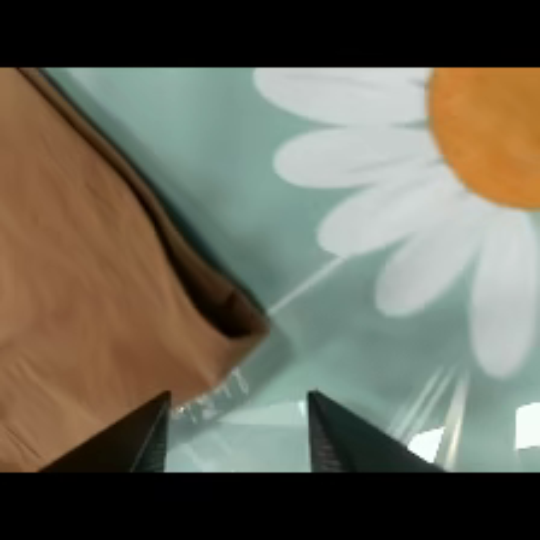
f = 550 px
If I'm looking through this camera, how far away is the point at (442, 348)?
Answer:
152mm
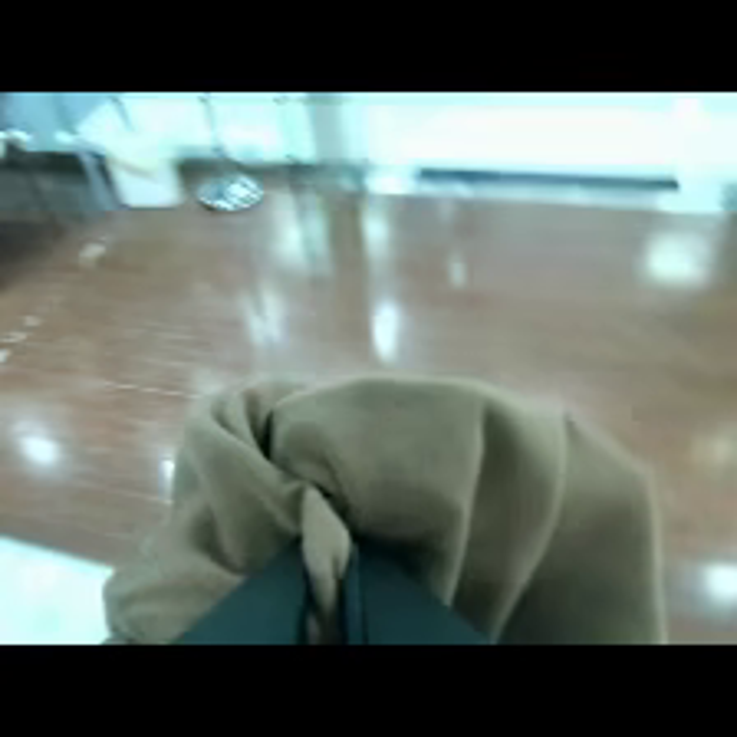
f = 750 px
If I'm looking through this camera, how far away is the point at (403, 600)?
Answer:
152mm
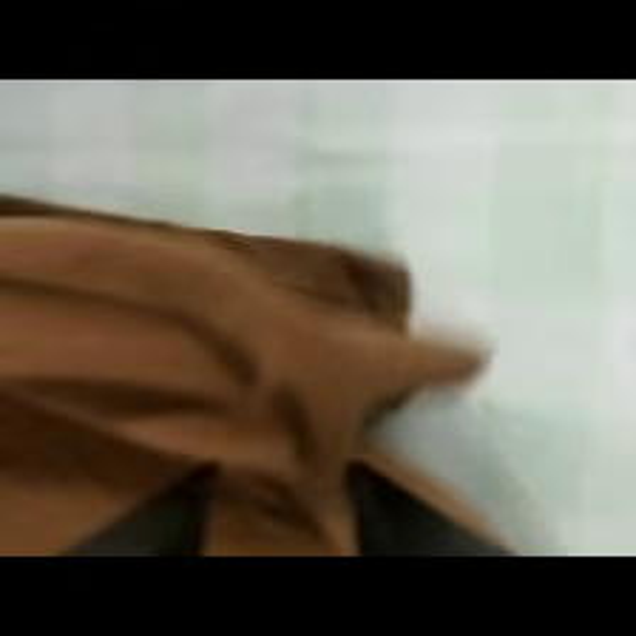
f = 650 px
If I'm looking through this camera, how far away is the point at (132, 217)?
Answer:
313mm
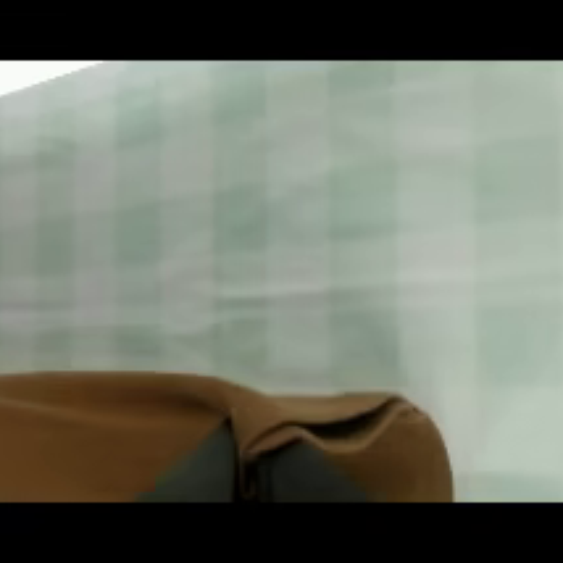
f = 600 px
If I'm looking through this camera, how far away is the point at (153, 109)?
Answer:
416mm
